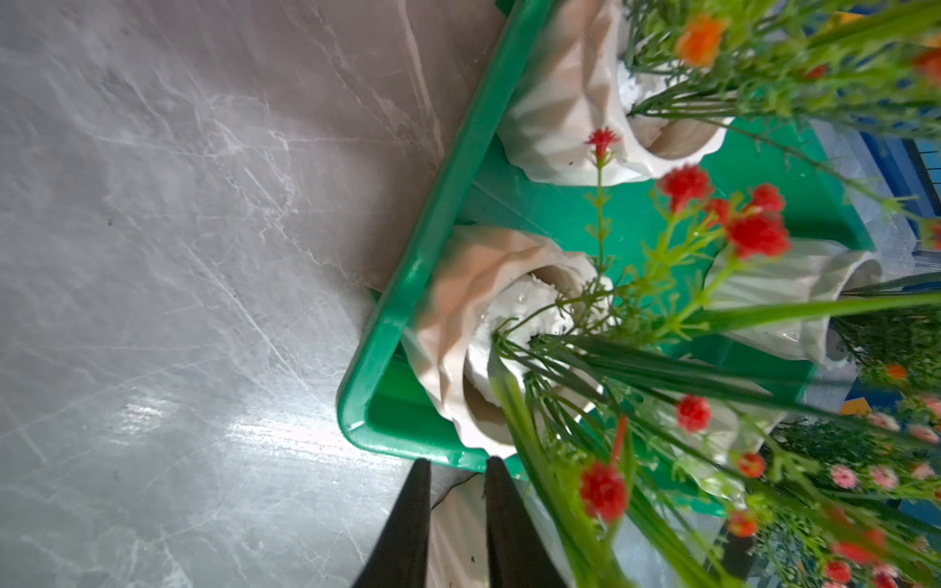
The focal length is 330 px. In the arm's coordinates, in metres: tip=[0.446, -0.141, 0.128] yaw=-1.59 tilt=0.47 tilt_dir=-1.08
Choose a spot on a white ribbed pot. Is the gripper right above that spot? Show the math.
White ribbed pot: pixel (818, 270)
Going straight down, the gripper lands at: (411, 384)
Gap right in the picture ≈ 0.296 m
Gap up in the picture ≈ 0.025 m
Picture right, in the arm's axes = (cos(yaw), sin(yaw)) = (cos(-1.59), sin(-1.59)) = (-0.019, -1.000)
Picture up, in the arm's axes = (-sin(yaw), cos(yaw)) = (1.000, -0.019)
Move = gap right × picture right + gap up × picture up = 0.296 × (-0.019, -1.000) + 0.025 × (1.000, -0.019) = (0.019, -0.296) m
New position = tip + move = (0.446, -0.141) + (0.019, -0.296) = (0.465, -0.437) m
Length of the move = √(0.019² + (-0.296)²) = 0.297 m
Lined up (within 0.02 m)? 0.297 ≥ 0.02, so no
